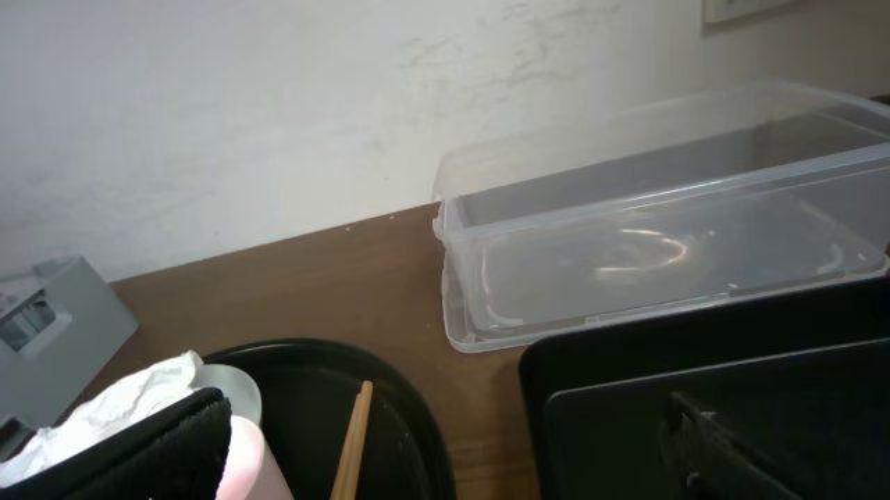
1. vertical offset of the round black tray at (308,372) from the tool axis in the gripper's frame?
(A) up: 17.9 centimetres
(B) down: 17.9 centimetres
(B)
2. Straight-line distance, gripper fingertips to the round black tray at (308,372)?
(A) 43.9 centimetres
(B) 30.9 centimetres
(B)
